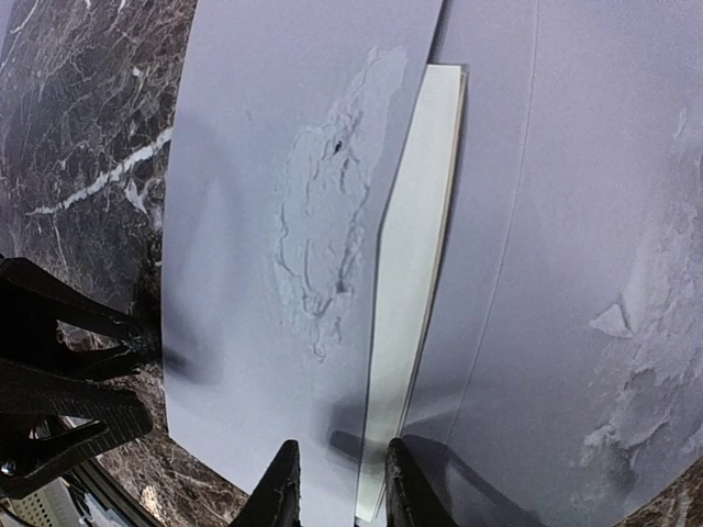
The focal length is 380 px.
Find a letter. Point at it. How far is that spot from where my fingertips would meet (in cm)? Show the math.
Where the fingertips would meet: at (342, 455), depth ≈ 9.4 cm
Letter: at (412, 275), depth ≈ 8.6 cm
Forward = object depth − fingertip depth = 8.6 − 9.4 = -0.8 cm
Right of the fingertips ≈ 1.6 cm
Down from the fingertips ≈ -4.9 cm
Distance = √(forward² + right² + down²) = √((-0.8)² + 1.6² + (-4.9)²) = 5.2 cm
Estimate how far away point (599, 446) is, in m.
0.068
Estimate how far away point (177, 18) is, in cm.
11.7
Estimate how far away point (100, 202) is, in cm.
15.6
